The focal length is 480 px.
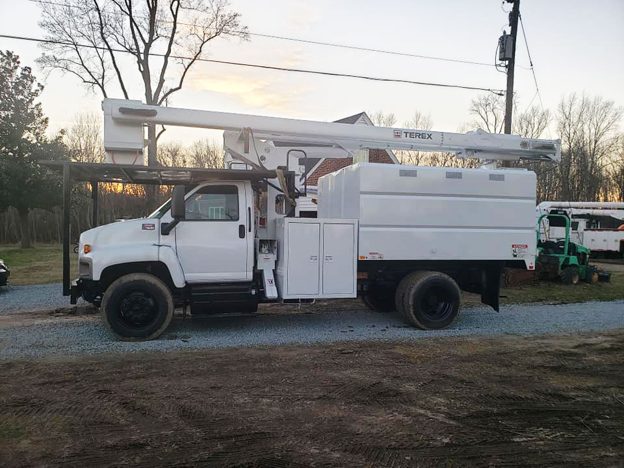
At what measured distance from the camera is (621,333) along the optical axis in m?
8.32

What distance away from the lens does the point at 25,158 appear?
86.0 ft

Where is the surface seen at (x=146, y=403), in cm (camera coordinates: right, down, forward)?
(-165, 169, 477)

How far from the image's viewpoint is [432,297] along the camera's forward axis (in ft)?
27.7

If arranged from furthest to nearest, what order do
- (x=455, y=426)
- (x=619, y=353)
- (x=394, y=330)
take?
(x=394, y=330) > (x=619, y=353) > (x=455, y=426)

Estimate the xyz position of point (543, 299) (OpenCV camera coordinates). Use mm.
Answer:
(5884, 1680, 12188)

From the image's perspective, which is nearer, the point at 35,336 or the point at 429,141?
the point at 35,336

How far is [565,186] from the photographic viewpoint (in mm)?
40312

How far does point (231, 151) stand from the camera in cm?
829

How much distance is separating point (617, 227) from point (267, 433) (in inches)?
1130

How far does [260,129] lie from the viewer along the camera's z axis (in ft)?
27.0

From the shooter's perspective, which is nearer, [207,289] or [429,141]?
[207,289]

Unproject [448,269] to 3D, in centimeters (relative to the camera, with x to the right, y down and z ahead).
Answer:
(246, 64, 864)

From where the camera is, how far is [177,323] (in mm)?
8531

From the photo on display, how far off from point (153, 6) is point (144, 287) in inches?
806

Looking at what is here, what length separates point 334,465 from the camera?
11.6 feet

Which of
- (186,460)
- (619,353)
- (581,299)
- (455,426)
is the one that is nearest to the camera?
(186,460)

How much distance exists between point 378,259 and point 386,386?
9.75 feet

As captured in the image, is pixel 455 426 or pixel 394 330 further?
pixel 394 330

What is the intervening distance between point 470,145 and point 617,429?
5968mm

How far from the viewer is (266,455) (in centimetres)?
370

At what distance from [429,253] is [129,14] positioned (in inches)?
843

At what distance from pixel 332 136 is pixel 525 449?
6.09 m
